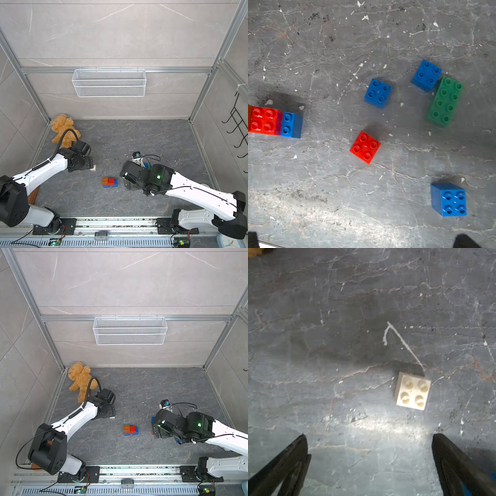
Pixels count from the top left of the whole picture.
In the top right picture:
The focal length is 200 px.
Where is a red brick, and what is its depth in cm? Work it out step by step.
Pixel: (364, 147)
Endpoints: (358, 157), (372, 137)
Apparent span = √((372 - 358)² + (157 - 137)²) = 24 px
Actual span ≈ 3.2 cm
Distance from the camera = focal length · actual span / apparent span = 200 · 3.2 / 24 = 26.7 cm
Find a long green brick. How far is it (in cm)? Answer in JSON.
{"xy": [444, 101], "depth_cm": 28.7}
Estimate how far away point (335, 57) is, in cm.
31.6
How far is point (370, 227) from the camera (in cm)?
29.6
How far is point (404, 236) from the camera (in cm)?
29.3
